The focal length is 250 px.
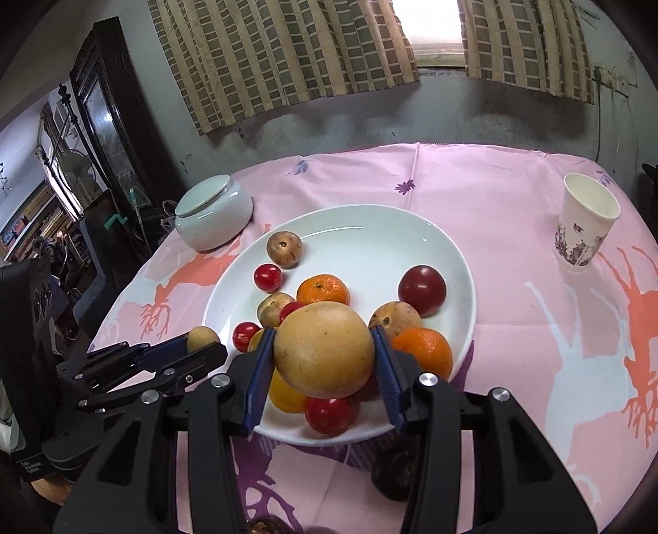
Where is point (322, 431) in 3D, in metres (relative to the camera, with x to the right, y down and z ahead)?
(-0.002, 0.103, 0.136)

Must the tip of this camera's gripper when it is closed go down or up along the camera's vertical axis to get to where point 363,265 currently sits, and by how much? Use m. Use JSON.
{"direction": "up", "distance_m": 0.039}

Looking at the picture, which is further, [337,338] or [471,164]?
[471,164]

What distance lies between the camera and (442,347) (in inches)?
4.95

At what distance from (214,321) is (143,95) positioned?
1.462 m

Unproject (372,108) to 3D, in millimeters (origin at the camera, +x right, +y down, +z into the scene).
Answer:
(164, -561, 750)

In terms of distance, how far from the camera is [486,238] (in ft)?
0.774

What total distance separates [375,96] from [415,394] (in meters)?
0.910

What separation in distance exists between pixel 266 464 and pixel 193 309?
0.710ft

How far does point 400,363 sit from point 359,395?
0.249 feet

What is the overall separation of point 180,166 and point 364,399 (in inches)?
59.71

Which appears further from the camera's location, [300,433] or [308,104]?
[308,104]

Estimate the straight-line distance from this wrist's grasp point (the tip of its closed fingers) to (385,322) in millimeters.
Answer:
60

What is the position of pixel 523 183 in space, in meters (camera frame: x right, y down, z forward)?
(0.281, -0.121, 0.264)

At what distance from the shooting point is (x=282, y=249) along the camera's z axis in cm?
27.4

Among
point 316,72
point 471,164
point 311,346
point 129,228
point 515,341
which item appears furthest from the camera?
point 129,228

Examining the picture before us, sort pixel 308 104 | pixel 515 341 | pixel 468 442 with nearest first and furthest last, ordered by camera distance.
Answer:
pixel 468 442 < pixel 515 341 < pixel 308 104

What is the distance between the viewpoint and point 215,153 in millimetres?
1075

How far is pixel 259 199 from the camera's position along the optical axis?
0.433m

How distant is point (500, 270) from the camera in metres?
0.206

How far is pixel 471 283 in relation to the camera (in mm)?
175

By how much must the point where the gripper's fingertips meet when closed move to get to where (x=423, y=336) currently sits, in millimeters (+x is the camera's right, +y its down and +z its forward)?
(55, 3, 4)

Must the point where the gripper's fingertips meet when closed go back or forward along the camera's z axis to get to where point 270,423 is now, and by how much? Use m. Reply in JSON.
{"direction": "forward", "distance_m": 0.026}

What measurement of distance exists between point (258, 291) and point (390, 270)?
0.474 feet

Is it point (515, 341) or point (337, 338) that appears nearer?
point (337, 338)

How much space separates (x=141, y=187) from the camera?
1.078 m

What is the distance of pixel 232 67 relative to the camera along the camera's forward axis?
68.1 centimetres
